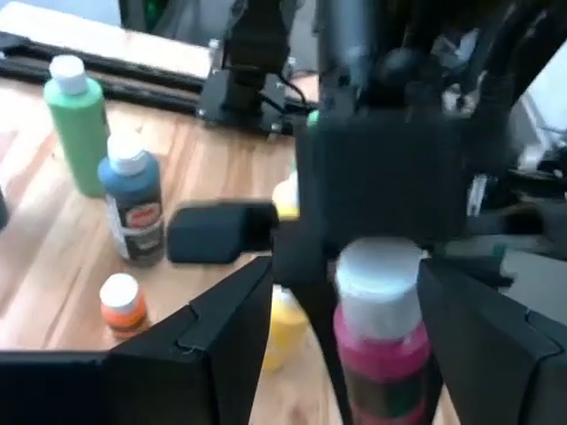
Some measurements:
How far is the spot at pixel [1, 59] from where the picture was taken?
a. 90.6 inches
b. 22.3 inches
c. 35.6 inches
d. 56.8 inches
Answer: b
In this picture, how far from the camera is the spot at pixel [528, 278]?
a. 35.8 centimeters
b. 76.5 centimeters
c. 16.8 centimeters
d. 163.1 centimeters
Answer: d
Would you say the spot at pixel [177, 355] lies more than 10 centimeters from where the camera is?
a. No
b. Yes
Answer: a
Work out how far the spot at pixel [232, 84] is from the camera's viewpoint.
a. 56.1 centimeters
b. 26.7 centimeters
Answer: a
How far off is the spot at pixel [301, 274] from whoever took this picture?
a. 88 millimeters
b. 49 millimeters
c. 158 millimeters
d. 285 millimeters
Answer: c
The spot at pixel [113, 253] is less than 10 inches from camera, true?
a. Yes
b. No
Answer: b
